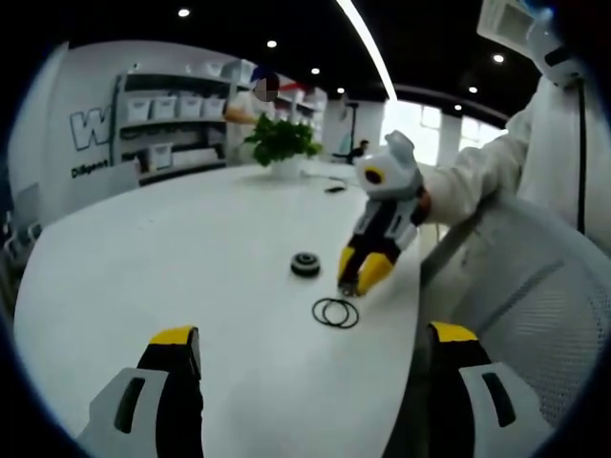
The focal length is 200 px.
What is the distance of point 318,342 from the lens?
18.6 cm

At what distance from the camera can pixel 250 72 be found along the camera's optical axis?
2151mm

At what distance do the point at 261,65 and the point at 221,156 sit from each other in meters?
1.959

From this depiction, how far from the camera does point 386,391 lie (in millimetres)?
132

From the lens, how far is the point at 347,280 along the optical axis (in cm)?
24.9

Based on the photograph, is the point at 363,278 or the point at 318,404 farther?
the point at 363,278

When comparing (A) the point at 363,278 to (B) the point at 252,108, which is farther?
(B) the point at 252,108

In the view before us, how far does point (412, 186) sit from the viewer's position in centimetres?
21.8

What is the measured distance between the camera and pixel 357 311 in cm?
22.7

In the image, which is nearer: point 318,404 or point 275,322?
point 318,404

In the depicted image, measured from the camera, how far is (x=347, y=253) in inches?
10.00

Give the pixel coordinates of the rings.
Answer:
(336, 312)

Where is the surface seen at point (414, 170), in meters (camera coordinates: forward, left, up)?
(0.217, -0.128, 0.079)

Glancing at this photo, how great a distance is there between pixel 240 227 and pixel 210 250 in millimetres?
106

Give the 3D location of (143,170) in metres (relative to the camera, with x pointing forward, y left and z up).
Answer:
(1.647, 1.891, 0.731)

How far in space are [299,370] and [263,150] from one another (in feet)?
2.826

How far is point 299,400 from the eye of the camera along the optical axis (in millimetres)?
126

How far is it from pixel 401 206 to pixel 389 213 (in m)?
0.028
